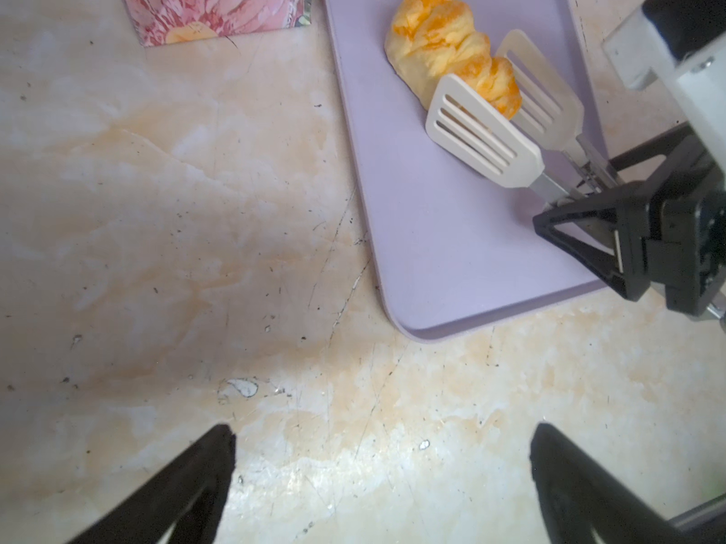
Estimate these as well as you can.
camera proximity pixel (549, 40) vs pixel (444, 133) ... pixel (444, 133)
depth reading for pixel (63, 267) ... 0.17m
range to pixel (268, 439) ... 0.18m
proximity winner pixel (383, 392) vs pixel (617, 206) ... pixel (617, 206)
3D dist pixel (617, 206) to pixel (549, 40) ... 0.25m
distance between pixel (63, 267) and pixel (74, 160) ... 0.05m
